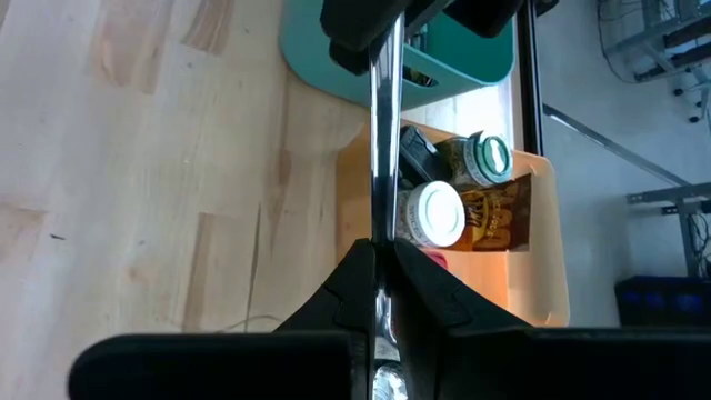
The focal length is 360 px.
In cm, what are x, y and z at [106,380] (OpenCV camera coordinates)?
(-2.4, 1.8, 3.5)

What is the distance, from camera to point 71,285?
220 millimetres

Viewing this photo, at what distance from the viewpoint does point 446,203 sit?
0.817 feet

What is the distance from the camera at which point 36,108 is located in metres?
0.224

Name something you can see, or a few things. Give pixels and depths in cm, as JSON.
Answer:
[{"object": "thin shiny metal rod", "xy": [382, 132], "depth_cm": 9.4}]

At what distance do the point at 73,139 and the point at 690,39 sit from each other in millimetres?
3793

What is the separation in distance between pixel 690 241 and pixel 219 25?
11.766ft

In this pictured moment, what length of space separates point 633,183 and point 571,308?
137.8 centimetres

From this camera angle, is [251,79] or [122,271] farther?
[251,79]

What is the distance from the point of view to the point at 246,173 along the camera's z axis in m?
0.289

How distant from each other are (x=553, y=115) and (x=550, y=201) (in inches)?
86.91

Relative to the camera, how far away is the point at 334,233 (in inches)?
12.72

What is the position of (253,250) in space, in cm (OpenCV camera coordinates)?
(-7.8, 4.1, 28.3)

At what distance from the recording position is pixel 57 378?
0.209 m

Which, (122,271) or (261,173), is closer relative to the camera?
(122,271)

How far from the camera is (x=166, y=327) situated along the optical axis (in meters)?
0.242

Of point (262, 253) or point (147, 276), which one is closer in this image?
point (147, 276)

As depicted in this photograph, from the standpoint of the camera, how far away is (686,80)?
3602mm
